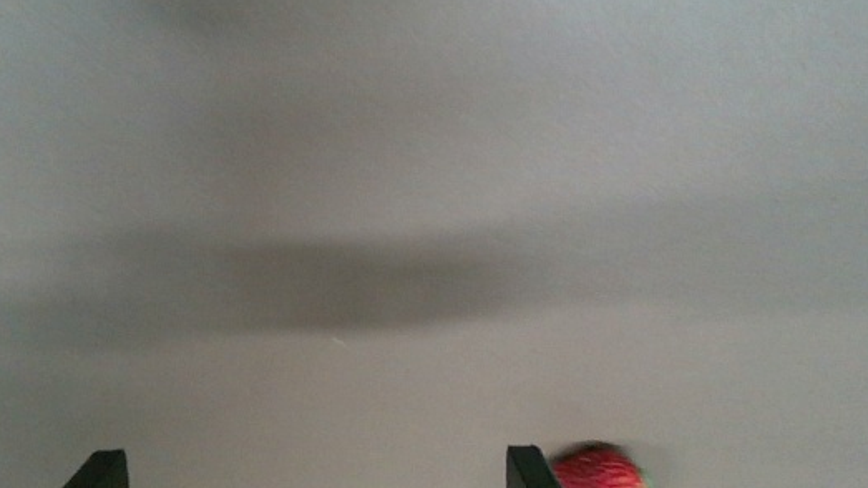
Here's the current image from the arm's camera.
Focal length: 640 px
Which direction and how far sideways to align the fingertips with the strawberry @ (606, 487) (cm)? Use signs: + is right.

10.5

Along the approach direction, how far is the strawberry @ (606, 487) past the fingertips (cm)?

7.4

